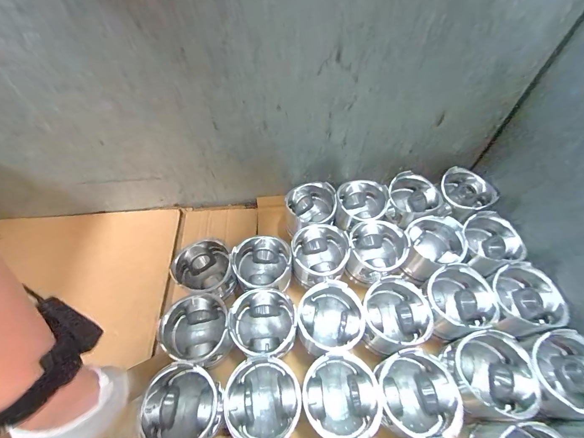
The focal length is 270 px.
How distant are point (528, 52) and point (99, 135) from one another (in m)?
0.633

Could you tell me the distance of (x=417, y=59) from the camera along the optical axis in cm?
37.0

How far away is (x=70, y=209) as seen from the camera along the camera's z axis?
1.778 feet

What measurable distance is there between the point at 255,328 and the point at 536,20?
550 mm

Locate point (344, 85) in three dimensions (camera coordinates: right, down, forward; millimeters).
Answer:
(74, -190, 390)

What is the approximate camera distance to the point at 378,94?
40.5cm

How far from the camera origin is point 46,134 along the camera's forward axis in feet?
1.399

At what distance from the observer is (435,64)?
14.92 inches

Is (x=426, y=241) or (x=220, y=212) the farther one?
(x=220, y=212)

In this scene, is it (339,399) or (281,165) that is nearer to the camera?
(339,399)

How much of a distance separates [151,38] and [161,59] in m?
0.024

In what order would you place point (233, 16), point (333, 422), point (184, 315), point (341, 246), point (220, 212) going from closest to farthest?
point (233, 16) → point (333, 422) → point (184, 315) → point (341, 246) → point (220, 212)

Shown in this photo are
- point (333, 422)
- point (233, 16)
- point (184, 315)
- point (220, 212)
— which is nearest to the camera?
point (233, 16)

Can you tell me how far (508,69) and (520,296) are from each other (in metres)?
0.331

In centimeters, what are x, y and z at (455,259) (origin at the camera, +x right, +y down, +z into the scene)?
(25.3, 6.4, 42.6)

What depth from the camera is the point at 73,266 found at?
1.634 feet

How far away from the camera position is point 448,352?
378 mm

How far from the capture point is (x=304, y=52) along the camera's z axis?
0.352m

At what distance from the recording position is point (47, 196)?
517 millimetres

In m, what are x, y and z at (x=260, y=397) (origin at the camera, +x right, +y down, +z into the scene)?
(-0.043, 0.243, 0.364)

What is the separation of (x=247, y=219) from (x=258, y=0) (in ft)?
1.175

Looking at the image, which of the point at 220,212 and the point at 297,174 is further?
the point at 220,212

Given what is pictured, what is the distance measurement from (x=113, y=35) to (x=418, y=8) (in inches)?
14.06
